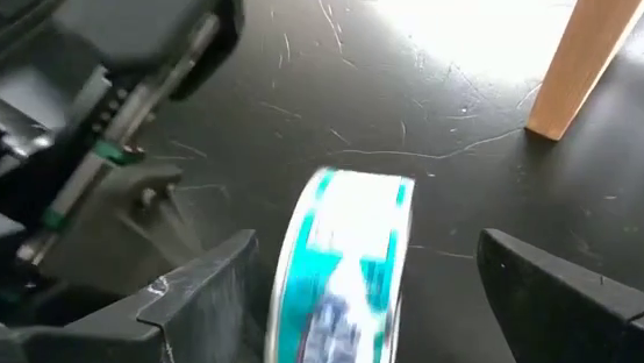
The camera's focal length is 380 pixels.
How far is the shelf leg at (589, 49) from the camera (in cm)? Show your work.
True size ≈ 2.3 cm
Opposite edges: (564, 33), (610, 63)
Size in pixels = √((610 − 564)² + (63 − 33)²) = 55 px
Depth = focal length × true size ÷ size in pixels = 380 × 2.3 ÷ 55 = 15.9 cm
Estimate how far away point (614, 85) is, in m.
0.214
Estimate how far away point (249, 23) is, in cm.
29.4
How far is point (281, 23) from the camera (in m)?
0.287
